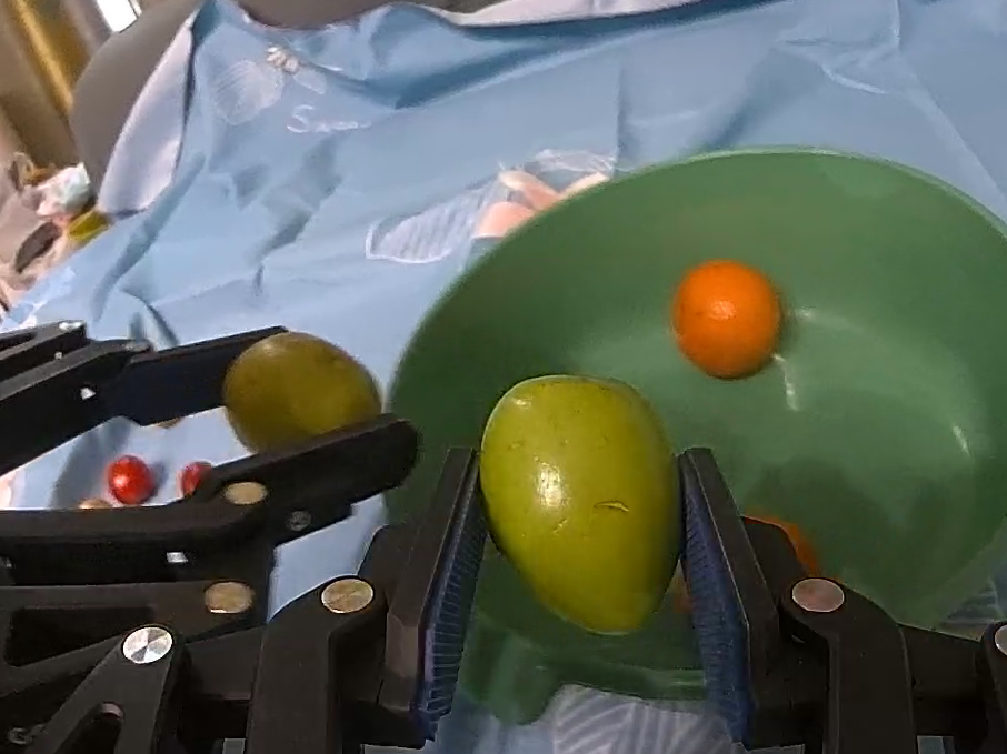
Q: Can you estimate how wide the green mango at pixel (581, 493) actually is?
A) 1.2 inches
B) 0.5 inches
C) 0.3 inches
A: A) 1.2 inches
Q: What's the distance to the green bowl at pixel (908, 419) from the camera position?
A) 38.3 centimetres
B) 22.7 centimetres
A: B) 22.7 centimetres
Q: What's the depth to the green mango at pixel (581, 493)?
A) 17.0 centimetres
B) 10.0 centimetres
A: B) 10.0 centimetres
